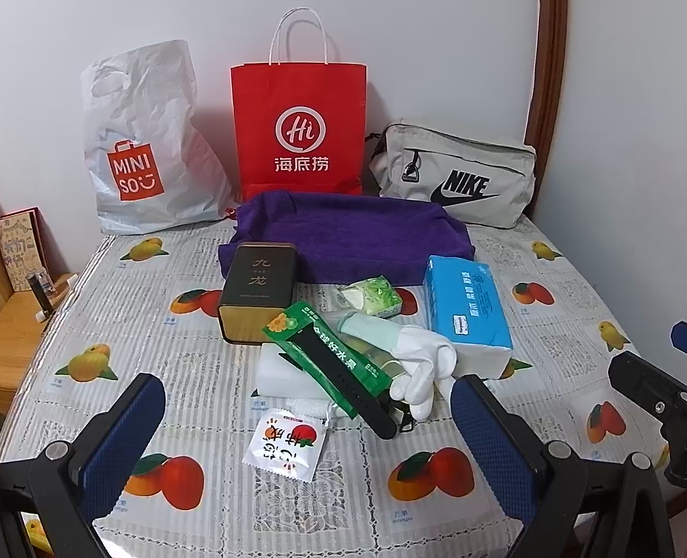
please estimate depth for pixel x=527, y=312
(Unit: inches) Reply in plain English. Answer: I'd say 17.8 inches.
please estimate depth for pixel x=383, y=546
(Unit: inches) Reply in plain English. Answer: Estimated at 8.4 inches.
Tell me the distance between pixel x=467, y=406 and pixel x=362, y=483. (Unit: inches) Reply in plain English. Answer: It comes to 8.4 inches.
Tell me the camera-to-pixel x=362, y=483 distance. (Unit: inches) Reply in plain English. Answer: The depth is 10.2 inches.
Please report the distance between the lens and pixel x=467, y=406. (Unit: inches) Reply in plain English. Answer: 3.9 inches, roughly.
